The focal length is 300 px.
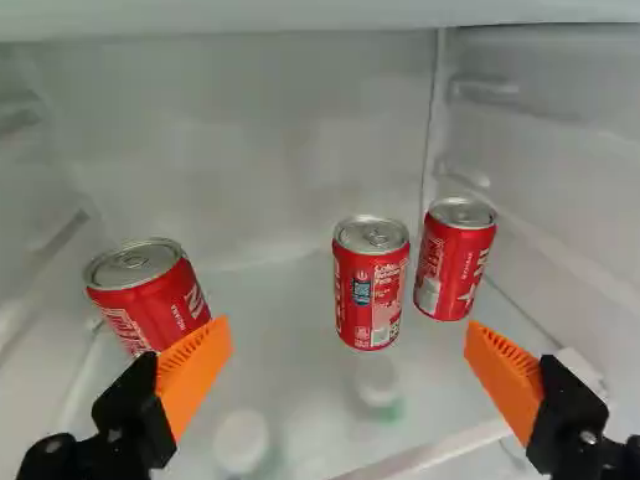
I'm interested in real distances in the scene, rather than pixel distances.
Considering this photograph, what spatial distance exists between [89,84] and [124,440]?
0.29m

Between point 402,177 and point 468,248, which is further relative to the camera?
point 402,177

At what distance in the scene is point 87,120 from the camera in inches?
11.37

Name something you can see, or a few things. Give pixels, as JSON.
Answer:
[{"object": "glass shelf", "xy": [316, 398]}, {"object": "ledge", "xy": [316, 6]}]

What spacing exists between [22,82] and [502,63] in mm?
392

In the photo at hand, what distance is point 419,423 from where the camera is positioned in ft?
0.68

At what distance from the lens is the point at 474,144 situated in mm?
298

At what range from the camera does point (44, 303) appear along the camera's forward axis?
228mm

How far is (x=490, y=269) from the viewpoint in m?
0.30

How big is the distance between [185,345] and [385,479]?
14.1 centimetres

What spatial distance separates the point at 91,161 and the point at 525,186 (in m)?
0.40

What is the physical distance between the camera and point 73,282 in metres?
0.27

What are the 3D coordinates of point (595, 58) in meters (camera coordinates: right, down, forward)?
(0.176, -0.117, 0.175)

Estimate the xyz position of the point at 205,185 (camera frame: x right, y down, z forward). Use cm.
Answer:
(-12.0, -5.6, 33.3)

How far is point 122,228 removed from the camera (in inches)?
13.15

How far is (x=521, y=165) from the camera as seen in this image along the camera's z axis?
245 mm

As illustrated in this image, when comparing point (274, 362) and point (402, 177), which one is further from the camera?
point (402, 177)

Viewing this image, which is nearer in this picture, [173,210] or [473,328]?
[473,328]
